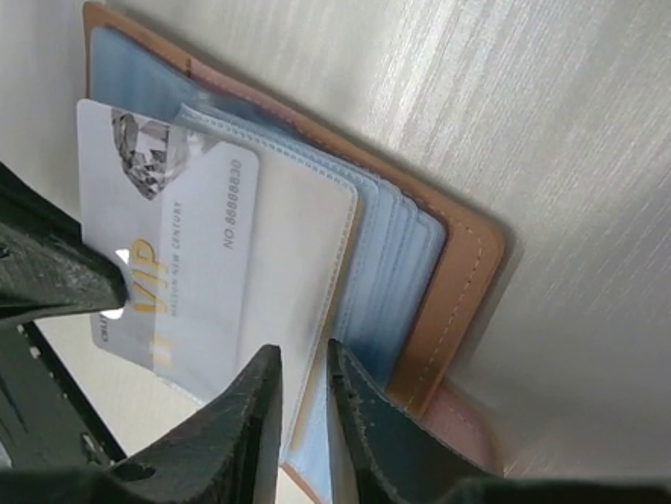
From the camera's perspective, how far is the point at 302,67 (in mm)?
148

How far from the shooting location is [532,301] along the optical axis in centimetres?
11.9

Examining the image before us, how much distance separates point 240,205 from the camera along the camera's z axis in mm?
157

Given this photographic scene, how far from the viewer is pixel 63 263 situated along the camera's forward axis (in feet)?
0.567

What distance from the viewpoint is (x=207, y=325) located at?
0.178 m

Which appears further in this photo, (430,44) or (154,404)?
(154,404)

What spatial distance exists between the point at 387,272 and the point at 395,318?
11 mm

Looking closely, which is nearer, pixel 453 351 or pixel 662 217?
pixel 662 217

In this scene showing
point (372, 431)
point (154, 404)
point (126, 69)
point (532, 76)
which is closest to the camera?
point (372, 431)

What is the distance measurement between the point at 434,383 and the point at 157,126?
95 mm

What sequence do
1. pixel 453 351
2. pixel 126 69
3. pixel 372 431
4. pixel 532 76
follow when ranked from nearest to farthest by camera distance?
pixel 372 431 → pixel 532 76 → pixel 453 351 → pixel 126 69

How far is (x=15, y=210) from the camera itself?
172 mm

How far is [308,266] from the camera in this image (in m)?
0.151

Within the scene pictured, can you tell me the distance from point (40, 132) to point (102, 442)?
14.9cm

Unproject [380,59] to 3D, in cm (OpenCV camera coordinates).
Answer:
(1.0, -4.2, 13.3)

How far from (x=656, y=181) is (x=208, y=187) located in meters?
0.105

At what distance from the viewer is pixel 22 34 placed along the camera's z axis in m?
0.249

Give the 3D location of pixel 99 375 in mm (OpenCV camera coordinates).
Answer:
(-110, 57, 270)

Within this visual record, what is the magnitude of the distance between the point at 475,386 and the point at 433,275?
2.7 cm

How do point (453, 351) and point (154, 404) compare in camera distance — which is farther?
point (154, 404)

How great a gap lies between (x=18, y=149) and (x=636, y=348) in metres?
0.272

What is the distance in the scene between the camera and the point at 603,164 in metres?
0.106

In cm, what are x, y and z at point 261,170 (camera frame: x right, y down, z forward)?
(-1.9, -2.0, 15.1)
